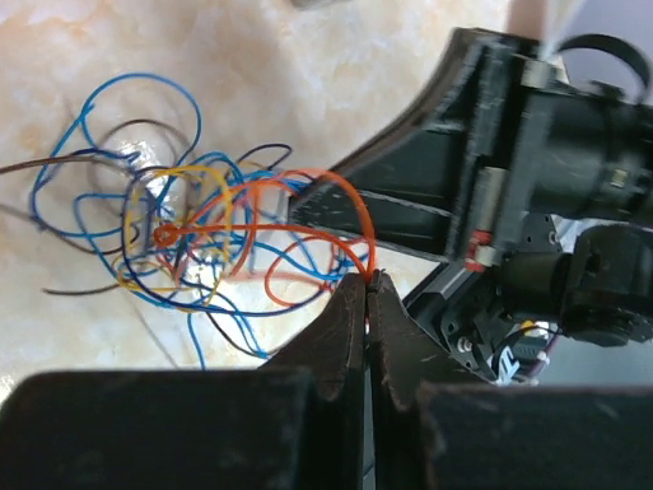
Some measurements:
Out of the spot at (497,138) and the spot at (218,145), closest to the camera is the spot at (497,138).
Out of the spot at (446,323) and the spot at (129,215), closest to the camera is the spot at (129,215).
Out of the spot at (203,166) and the spot at (290,460), closest to the camera is the spot at (290,460).
Measured from the camera, the spot at (565,200) is 0.201 metres away.
The distance separating the spot at (565,200) and the spot at (129,215) is roughly 0.216 metres.
Straight-line distance, the spot at (218,145) to the spot at (497,138): 0.171 metres.
